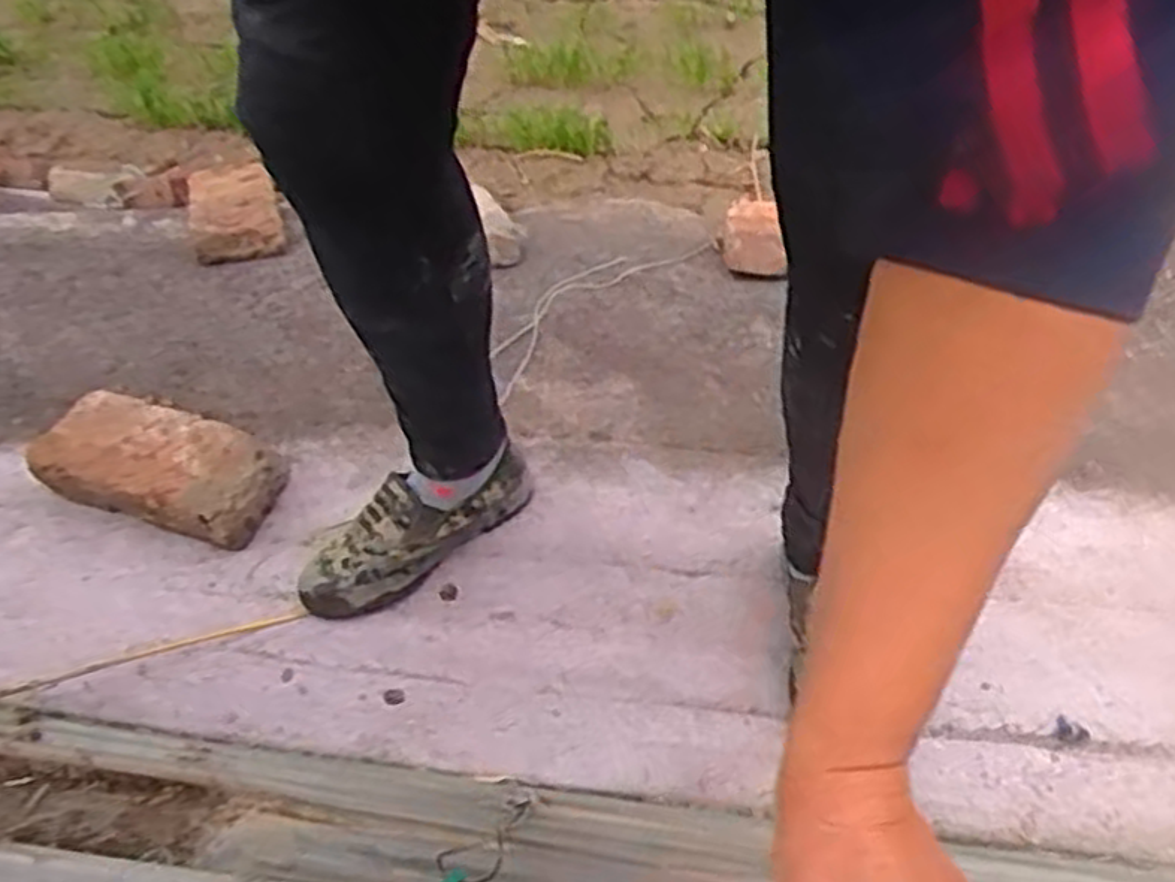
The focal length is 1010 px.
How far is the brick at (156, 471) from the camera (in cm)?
103.7
